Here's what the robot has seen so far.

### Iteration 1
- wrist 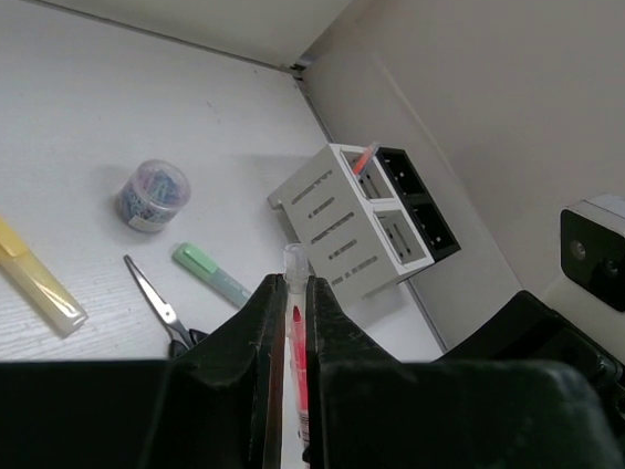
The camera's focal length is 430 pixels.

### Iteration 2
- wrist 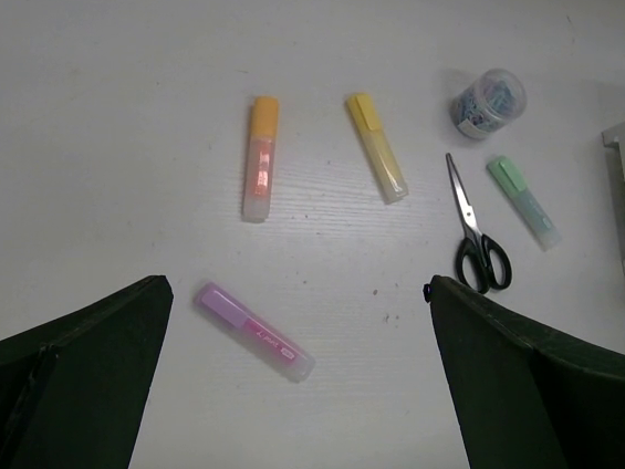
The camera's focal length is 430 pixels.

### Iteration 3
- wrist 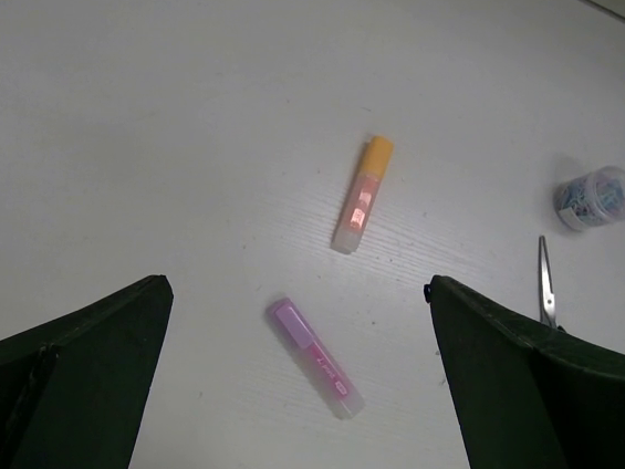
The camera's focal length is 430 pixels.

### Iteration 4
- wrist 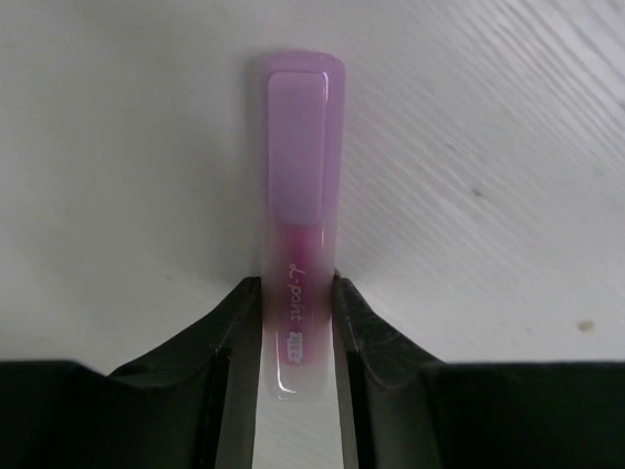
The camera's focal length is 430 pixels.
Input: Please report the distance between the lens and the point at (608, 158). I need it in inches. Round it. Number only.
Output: 5
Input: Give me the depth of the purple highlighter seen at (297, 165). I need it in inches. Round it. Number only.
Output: 5
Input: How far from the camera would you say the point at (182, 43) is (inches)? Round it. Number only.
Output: 5
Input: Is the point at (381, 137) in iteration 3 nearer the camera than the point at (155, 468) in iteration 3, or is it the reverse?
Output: point at (155, 468) in iteration 3
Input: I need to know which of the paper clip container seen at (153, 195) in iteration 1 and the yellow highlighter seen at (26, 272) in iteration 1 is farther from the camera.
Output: paper clip container
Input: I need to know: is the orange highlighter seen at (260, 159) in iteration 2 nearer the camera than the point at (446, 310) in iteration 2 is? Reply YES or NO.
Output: NO
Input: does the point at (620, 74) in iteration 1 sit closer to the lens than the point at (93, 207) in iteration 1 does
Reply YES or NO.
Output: NO
